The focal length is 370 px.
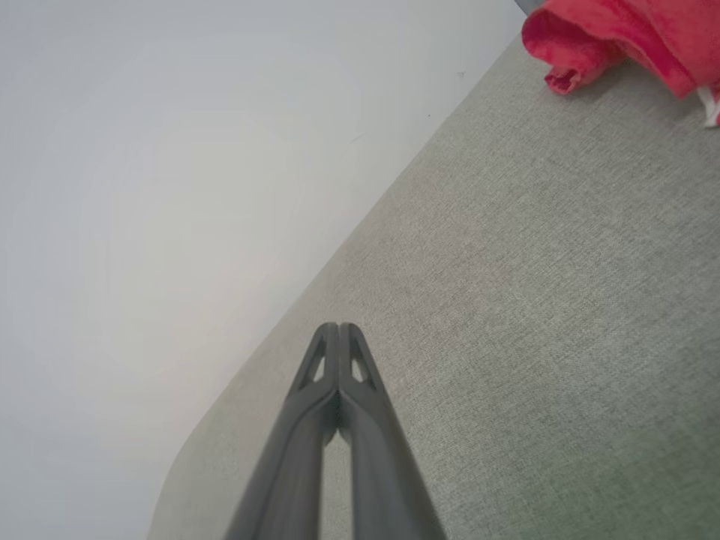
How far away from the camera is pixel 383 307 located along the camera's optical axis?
26.5cm

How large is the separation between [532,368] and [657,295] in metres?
0.05

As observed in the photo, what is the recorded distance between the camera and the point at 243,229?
557 millimetres

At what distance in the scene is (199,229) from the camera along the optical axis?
53.7 centimetres

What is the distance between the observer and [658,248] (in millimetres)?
146

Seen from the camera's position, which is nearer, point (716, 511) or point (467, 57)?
point (716, 511)

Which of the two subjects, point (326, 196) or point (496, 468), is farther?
point (326, 196)

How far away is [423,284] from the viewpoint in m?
0.24

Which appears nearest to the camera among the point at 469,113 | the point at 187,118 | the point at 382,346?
the point at 382,346

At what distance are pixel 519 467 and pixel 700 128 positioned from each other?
154mm

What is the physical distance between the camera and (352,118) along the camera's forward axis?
527mm

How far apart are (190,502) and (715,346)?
0.50 meters

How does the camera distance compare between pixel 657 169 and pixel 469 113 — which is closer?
pixel 657 169

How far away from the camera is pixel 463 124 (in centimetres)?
31.8

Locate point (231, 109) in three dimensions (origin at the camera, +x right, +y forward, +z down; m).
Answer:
(-0.173, 0.488, -0.216)

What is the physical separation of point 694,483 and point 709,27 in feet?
0.53

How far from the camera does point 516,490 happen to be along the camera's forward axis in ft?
0.48

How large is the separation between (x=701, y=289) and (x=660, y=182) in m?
0.05

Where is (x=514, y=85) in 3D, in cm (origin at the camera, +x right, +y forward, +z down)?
(11.5, 28.1, -13.7)

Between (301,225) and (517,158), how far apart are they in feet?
1.33

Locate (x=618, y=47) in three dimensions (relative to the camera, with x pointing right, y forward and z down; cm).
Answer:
(12.3, 18.0, -10.6)

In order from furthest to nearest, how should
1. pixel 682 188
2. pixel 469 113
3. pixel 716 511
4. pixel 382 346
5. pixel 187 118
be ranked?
pixel 187 118 > pixel 469 113 > pixel 382 346 > pixel 682 188 > pixel 716 511

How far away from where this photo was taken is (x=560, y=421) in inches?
5.69
